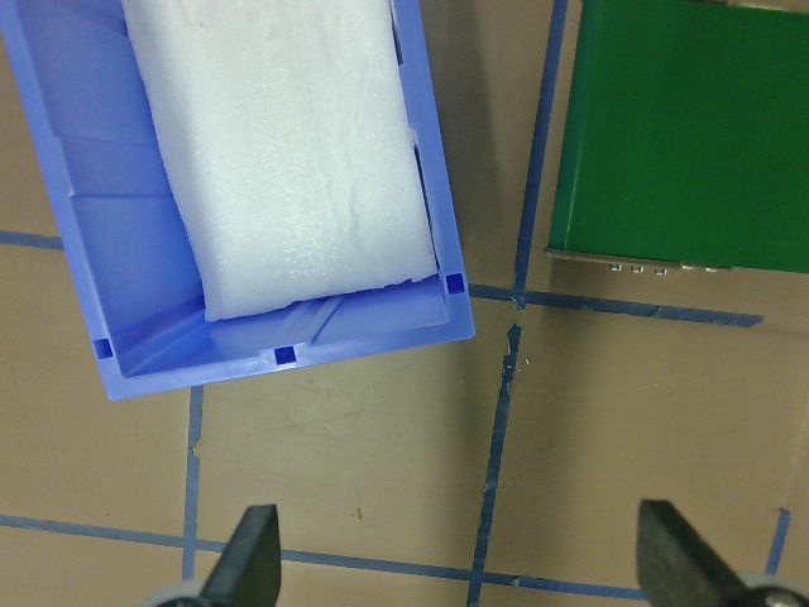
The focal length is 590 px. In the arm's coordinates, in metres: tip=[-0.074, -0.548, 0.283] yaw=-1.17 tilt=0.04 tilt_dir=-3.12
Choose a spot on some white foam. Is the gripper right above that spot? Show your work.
White foam: pixel (276, 100)
Where the gripper would land: (432, 325)
Error right in the image ≈ -0.101 m
Error up in the image ≈ 0.161 m
Image right, in the arm's axes = (cos(yaw), sin(yaw)) = (cos(-1.17), sin(-1.17)) = (0.390, -0.921)
Image up, in the arm's axes = (-sin(yaw), cos(yaw)) = (0.921, 0.390)
Move = error right * image right + error up * image up = -0.101 * (0.390, -0.921) + 0.161 * (0.921, 0.390) = (0.109, 0.156) m
New position = tip + move = (-0.074, -0.548) + (0.109, 0.156) = (0.035, -0.392) m
Distance to move = sqrt(0.109^2 + 0.156^2) = 0.190 m
Lined up (within 0.02 m)? 0.190 >= 0.02, so no
